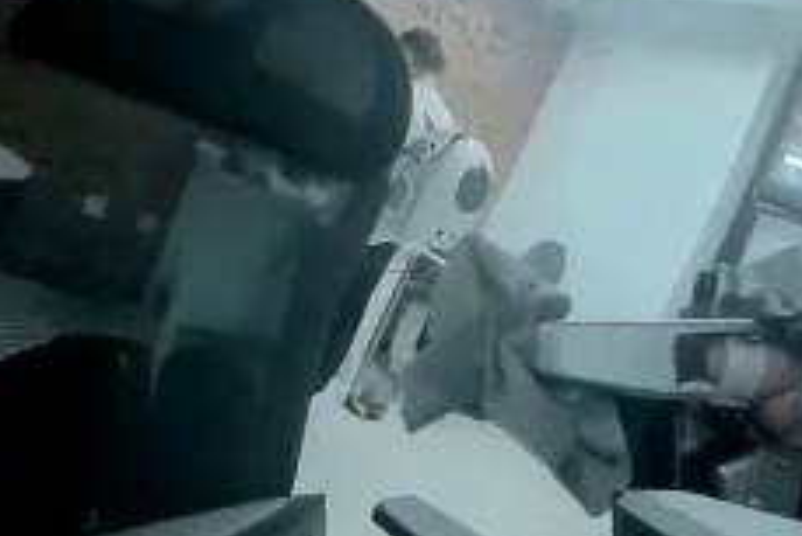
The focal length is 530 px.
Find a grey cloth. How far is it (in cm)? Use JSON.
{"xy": [492, 303], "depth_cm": 21.4}
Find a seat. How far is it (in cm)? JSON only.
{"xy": [127, 159], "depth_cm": 37.8}
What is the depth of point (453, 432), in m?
2.666
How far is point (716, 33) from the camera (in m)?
2.770
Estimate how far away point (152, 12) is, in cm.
33.0
